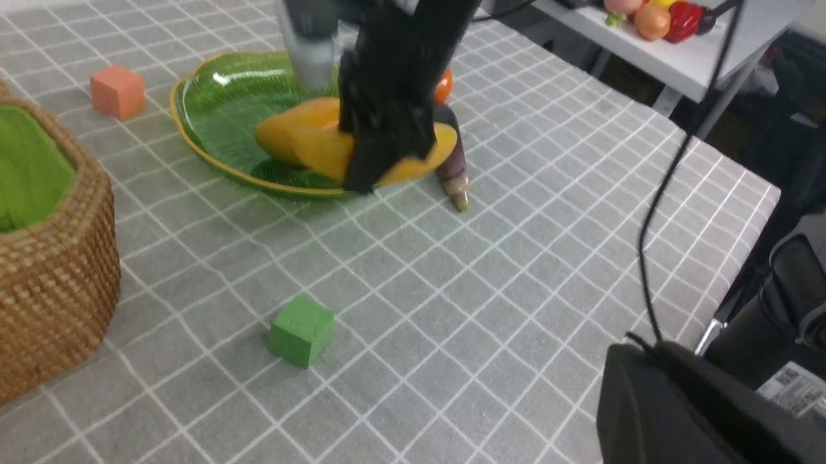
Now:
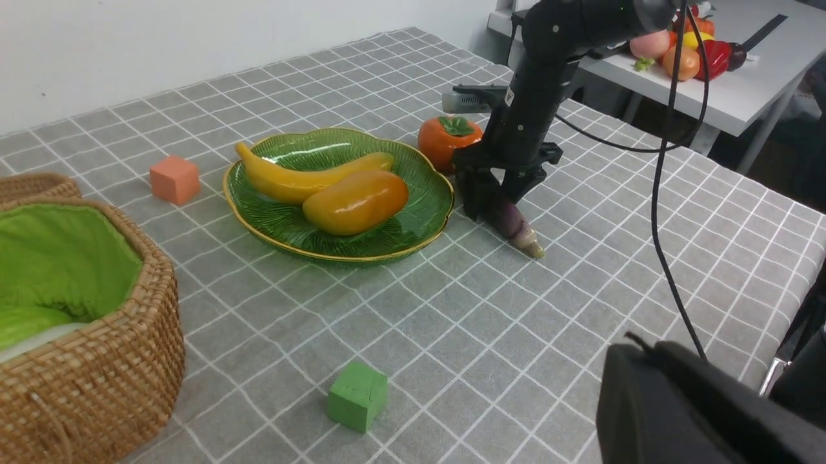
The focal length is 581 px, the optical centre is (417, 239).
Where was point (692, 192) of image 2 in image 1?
[650, 152]
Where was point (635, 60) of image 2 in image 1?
[607, 14]
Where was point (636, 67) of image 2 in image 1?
[607, 21]
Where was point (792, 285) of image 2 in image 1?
[735, 251]
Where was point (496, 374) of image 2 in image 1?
[444, 318]
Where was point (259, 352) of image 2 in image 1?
[201, 281]
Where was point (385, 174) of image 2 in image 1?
hidden
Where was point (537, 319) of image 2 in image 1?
[488, 266]
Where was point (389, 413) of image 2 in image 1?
[333, 350]
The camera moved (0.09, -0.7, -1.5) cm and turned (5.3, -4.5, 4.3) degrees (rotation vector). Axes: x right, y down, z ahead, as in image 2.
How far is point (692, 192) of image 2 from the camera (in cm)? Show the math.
In image 1: (650, 152)
Lens distortion: small
Without the rotation = (650, 152) rotated by (-5.3, 4.5, -4.3) degrees = (696, 185)
Disparity in y = 185 - 192 = -7 px, too small to triangulate
Estimated depth ≈ 90.5 cm
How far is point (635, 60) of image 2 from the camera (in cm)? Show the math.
In image 1: (607, 14)
Lens distortion: small
Without the rotation = (607, 14) rotated by (-5.3, 4.5, -4.3) degrees = (636, 53)
Disparity in y = 53 - 60 = -7 px, too small to triangulate
Estimated depth ≈ 129.0 cm
